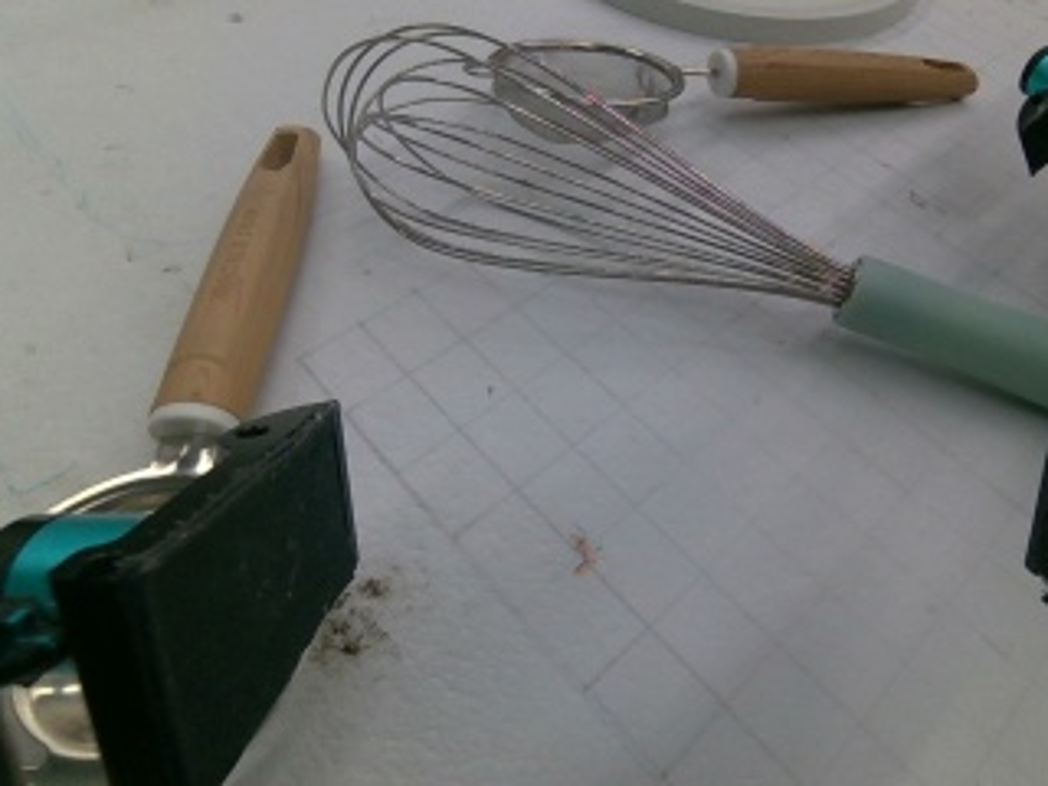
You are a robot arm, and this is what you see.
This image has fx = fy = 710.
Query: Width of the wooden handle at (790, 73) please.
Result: 2.0 centimeters
